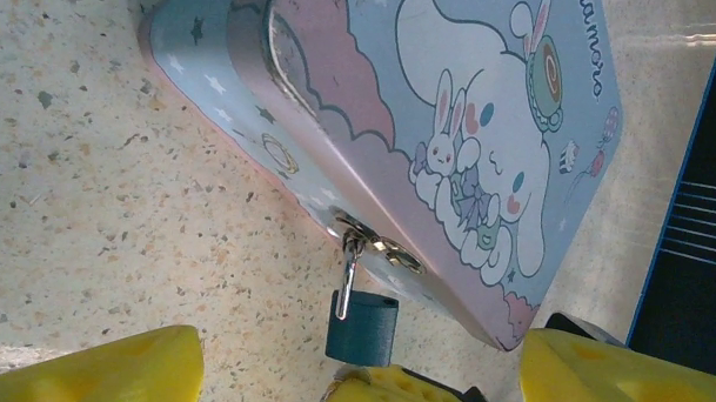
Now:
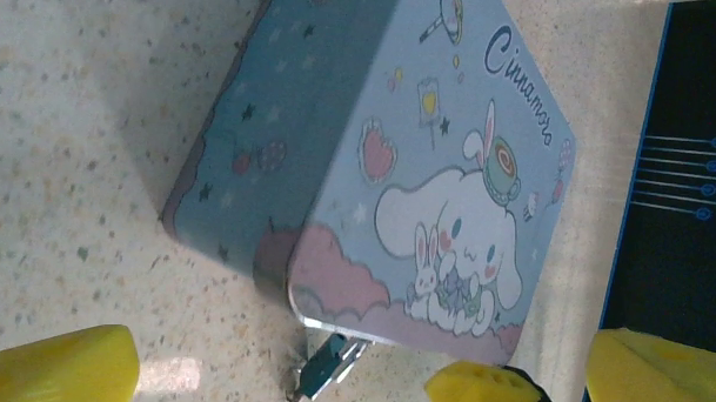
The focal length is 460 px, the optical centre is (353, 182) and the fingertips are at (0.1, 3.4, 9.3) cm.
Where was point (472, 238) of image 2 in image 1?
[501, 142]
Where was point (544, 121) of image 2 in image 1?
[597, 64]
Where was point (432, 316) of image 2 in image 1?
[439, 210]
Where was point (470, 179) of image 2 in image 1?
[512, 63]
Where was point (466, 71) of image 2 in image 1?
out of view
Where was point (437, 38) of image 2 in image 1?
out of view
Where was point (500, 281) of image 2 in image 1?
[522, 229]
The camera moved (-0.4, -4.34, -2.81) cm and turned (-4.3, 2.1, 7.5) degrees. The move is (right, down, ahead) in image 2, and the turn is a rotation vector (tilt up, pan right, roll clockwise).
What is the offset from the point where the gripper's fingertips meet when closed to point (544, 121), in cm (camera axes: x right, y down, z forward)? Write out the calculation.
In image 1: (597, 64)
Lens distortion: small
Without the rotation = (597, 64) rotated by (4.3, -2.1, -7.5) degrees = (562, -1)
Shift in y = -1 - 121 = -122 px
Pixels from centre = -1 - 182 = -183 px
Depth = (focal length * move down - pixels from centre * move ahead) / shift = (460 * (-4.34) - (-183) * (-2.81)) / (-122) = (-1996.4 - 514.23) / (-122) = -2510.63 / (-122) = 20.6 cm
Right of the camera = (x - centre x) * depth / focal length = (544 - 353) * 20.6 / 460 = 8.6 cm
Down from the camera = (y - centre y) * depth / focal length = (121 - 182) * 20.6 / 460 = -2.7 cm
Offset = (right, down, depth) - fingertips = (8.6, -2.7, 20.6) - (0.1, 3.4, 9.3) = (8.5, -6.1, 11.3) cm
If I closed now, would that point be between the fingertips? no
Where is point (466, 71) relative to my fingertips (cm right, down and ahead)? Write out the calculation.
In image 1: out of view, so can't triangulate
Estimated depth ~ 15.8 cm
Right of the camera = (x - centre x) * depth / focal length = (466 - 353) * 15.8 / 460 = 3.9 cm
Down from the camera = (y - centre y) * depth / focal length = (71 - 182) * 15.8 / 460 = -3.8 cm
Offset = (right, down, depth) - fingertips = (3.9, -3.8, 15.8) - (0.1, 3.4, 9.3) = (3.8, -7.2, 6.5) cm
If I closed now, would that point be between the fingertips? no
